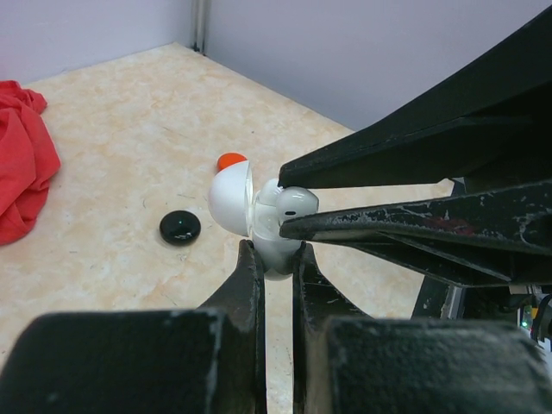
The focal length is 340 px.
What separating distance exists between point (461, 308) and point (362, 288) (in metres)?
0.130

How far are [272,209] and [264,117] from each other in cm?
55.0

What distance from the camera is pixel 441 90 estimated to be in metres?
0.097

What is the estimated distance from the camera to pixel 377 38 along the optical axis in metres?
0.641

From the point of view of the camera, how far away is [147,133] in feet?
1.780

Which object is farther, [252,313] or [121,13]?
[121,13]

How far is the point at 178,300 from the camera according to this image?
0.360 metres

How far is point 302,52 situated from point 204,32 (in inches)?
10.71

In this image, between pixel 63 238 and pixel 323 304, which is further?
pixel 63 238

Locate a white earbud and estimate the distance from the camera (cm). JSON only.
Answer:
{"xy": [297, 204], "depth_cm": 12.9}

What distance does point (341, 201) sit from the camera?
1.744ft

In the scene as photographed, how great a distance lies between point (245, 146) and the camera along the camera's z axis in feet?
1.890

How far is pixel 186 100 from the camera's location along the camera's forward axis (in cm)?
63.7

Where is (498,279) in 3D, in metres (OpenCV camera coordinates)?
(0.074, 0.024, 0.113)

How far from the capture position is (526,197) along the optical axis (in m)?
0.079

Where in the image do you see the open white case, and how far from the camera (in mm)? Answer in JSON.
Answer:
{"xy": [231, 197], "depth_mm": 129}

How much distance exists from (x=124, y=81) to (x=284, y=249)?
0.640 m

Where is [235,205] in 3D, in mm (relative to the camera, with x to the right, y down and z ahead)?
(-17, -1, 128)

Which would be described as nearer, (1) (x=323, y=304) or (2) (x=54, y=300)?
(1) (x=323, y=304)
